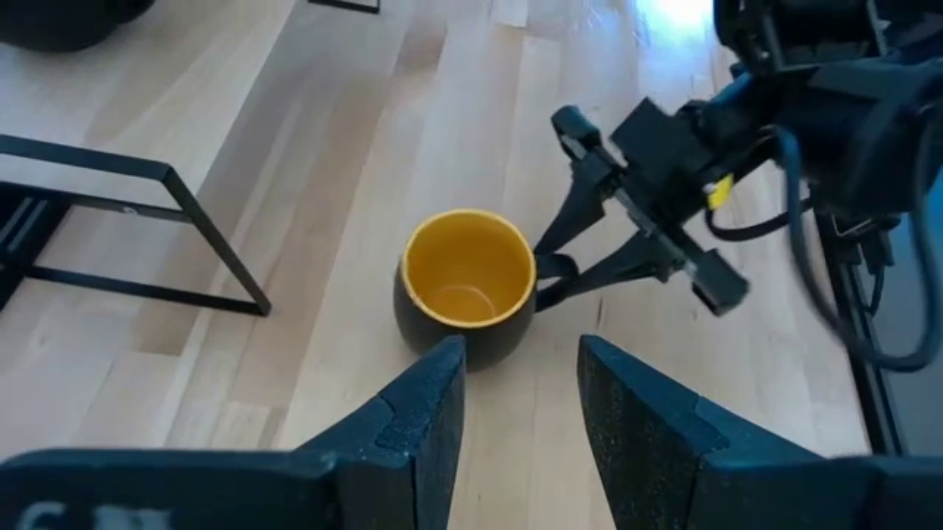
Input: Should someone behind the camera, looking the same way, grab the black mug at [44, 24] with their right or left hand to avoid reaching across their body?
A: right
B: left
Output: B
Input: Hauling the yellow-lined mug at [466, 271] over to the black mug at [44, 24], which side of the yellow-lined mug at [466, 271] is the leading side, left or right?
A: right
B: left
Output: B
